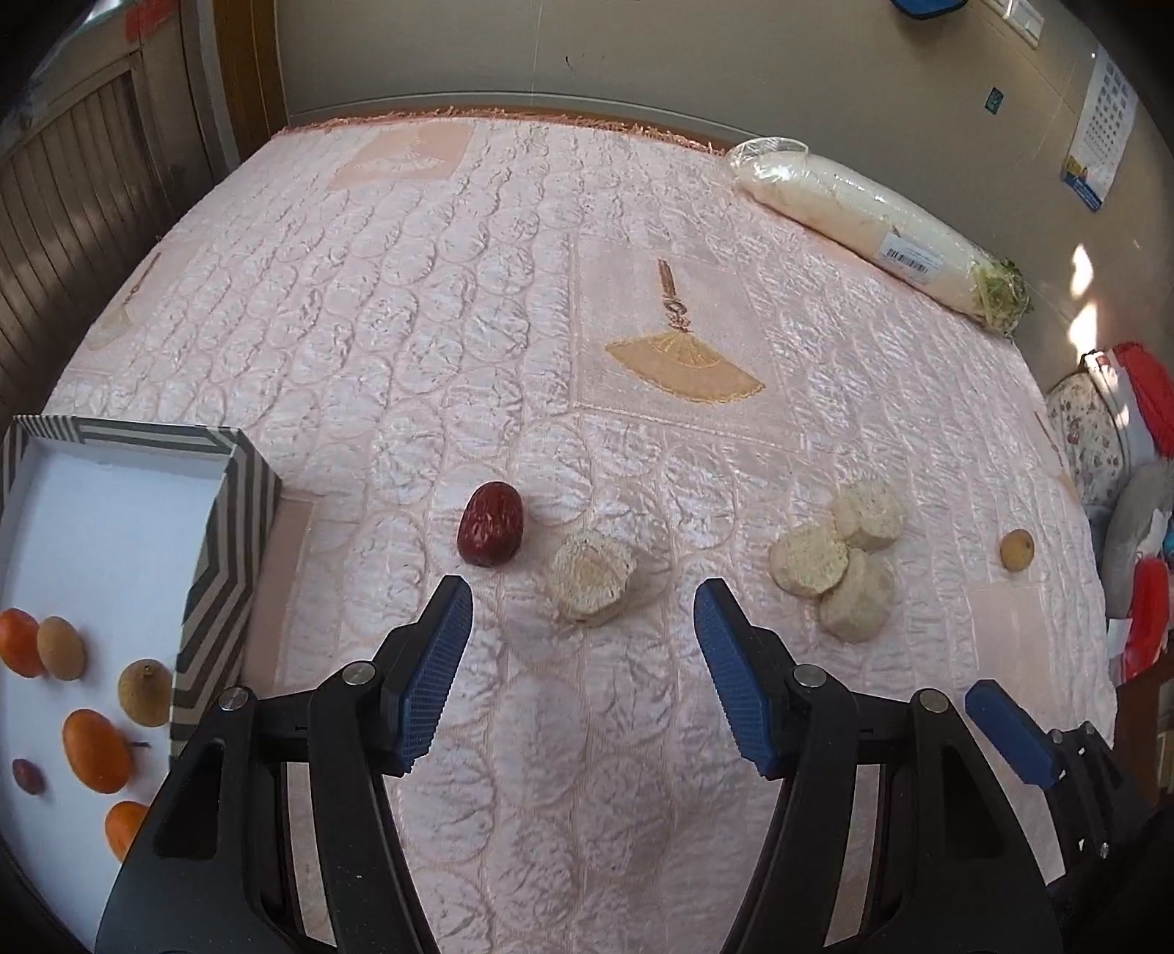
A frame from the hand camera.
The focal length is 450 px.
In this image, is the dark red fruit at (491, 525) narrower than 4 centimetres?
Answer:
yes
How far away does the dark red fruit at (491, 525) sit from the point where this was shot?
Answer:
approximately 13.4 centimetres
